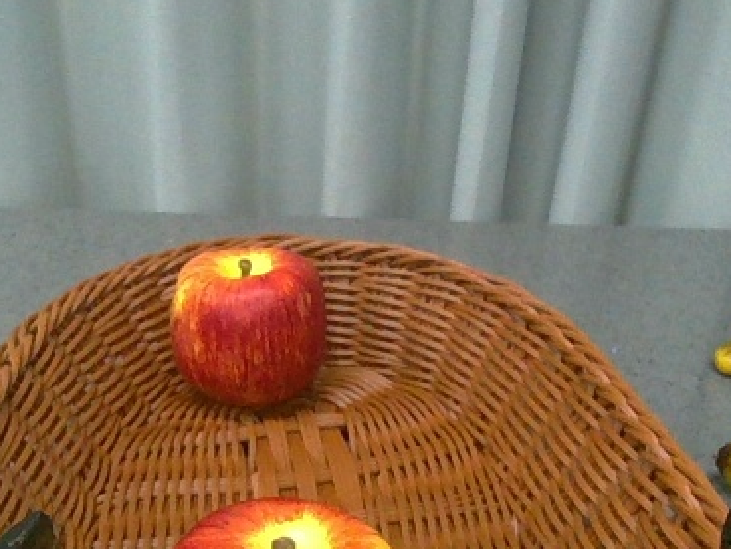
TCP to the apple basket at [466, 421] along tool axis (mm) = 218
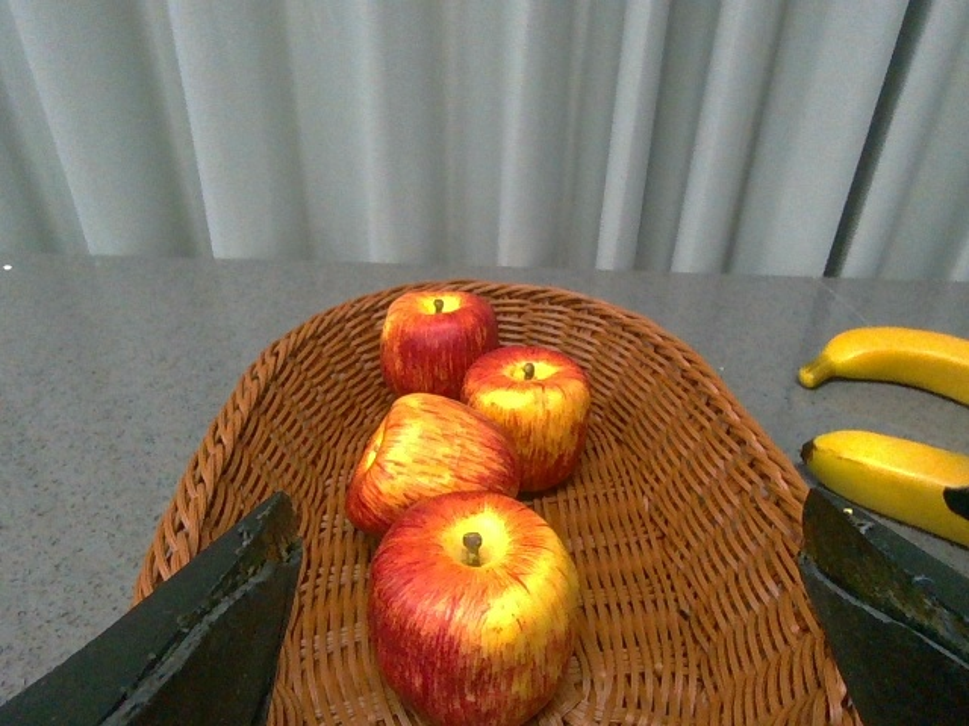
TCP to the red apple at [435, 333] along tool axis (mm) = 214
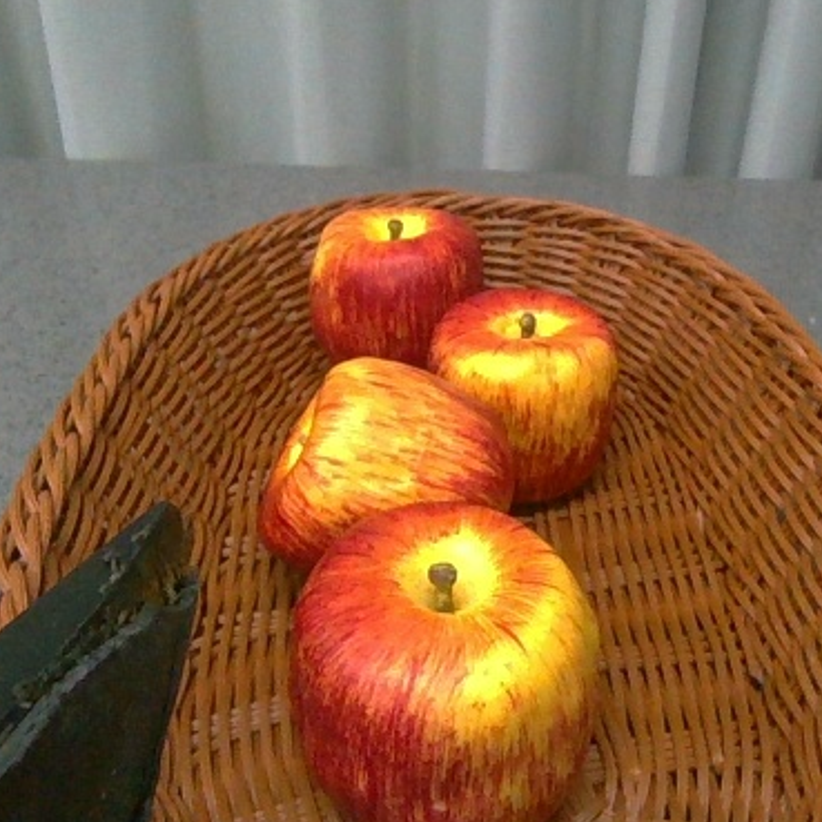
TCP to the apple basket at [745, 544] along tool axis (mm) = 131
